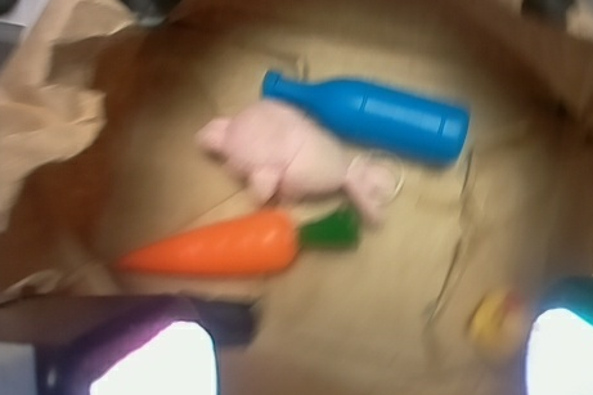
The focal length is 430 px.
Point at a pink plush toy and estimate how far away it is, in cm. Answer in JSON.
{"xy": [288, 158], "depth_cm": 20.5}
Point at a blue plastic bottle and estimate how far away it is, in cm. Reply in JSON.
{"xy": [368, 113], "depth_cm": 22.1}
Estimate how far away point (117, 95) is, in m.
0.227
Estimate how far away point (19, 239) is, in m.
0.135
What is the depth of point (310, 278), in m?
0.236
